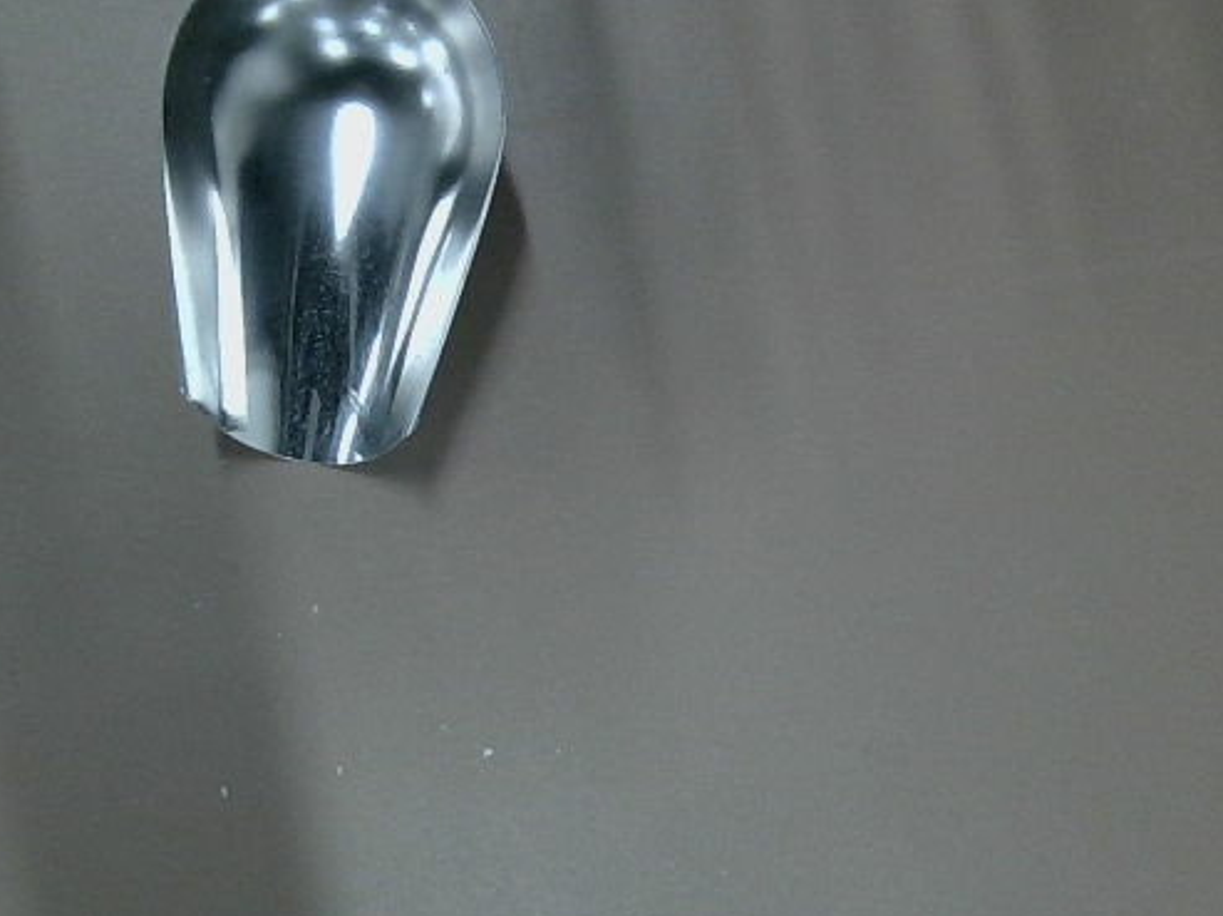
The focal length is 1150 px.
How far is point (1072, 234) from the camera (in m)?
0.36
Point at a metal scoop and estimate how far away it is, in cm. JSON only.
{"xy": [331, 90], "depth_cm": 32.6}
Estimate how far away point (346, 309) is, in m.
0.33
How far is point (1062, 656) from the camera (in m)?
0.36
